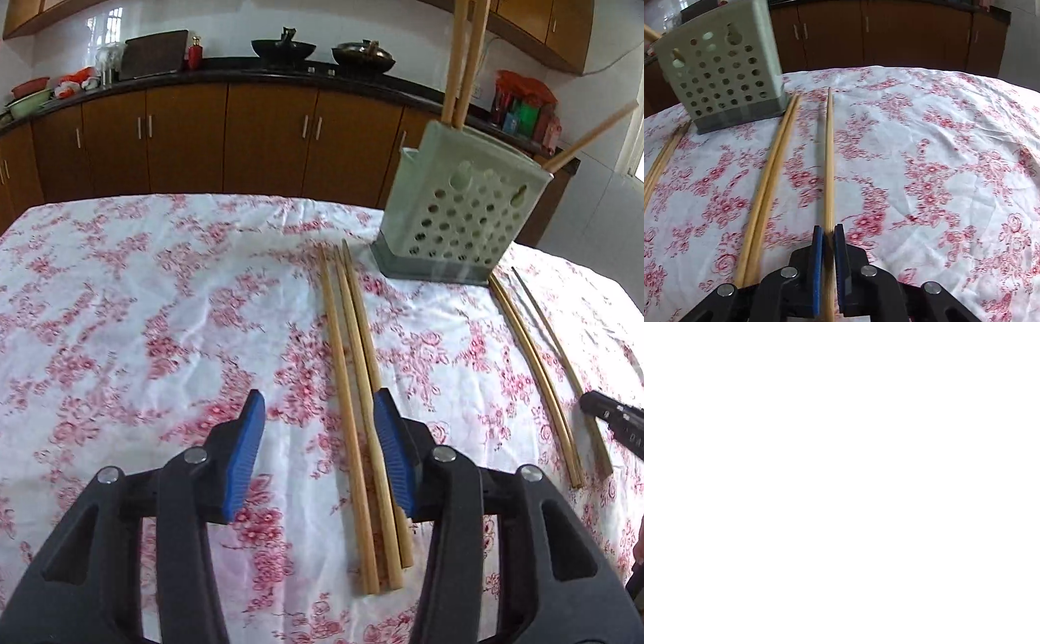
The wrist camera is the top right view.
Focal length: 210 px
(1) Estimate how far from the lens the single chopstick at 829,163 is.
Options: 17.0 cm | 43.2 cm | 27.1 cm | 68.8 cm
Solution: 17.0 cm
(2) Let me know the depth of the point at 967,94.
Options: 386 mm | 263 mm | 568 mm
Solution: 263 mm
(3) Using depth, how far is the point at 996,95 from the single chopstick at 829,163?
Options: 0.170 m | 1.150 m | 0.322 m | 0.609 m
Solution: 0.322 m
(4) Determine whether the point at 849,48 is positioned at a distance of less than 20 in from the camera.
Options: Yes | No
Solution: No
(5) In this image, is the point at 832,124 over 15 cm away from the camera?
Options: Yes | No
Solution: Yes
